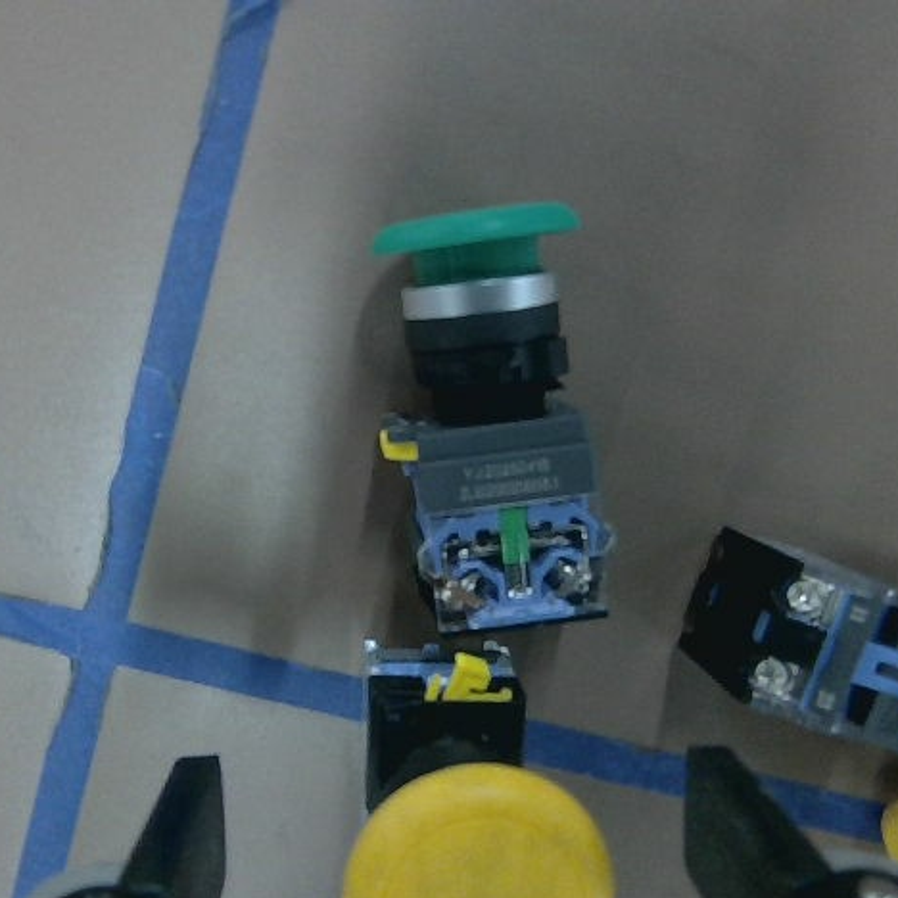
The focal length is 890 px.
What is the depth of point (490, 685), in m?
0.165
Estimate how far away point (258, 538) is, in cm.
19.2
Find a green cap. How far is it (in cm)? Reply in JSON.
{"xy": [453, 248], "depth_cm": 15.6}
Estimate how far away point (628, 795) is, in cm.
20.5
